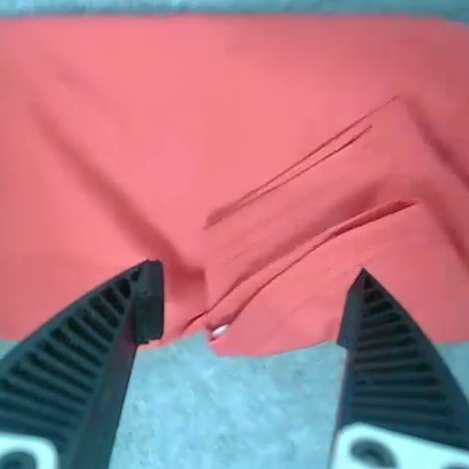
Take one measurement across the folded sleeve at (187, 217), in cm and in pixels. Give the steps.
Physical size ≈ 13.9 cm
Opposite edges: (187, 15), (187, 334)
Size in pixels = 334 − 15 = 319 px
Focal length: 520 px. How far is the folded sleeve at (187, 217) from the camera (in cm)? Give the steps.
Distance from the camera = focal length × physical size ÷ size in pixels = 520 × 13.9 ÷ 319 = 22.7 cm
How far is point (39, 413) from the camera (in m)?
0.082
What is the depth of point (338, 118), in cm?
21.3
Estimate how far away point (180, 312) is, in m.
0.235
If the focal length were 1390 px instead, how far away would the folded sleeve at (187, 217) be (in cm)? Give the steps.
Distance from the camera = focal length × physical size ÷ size in pixels = 1390 × 13.9 ÷ 319 = 60.6 cm
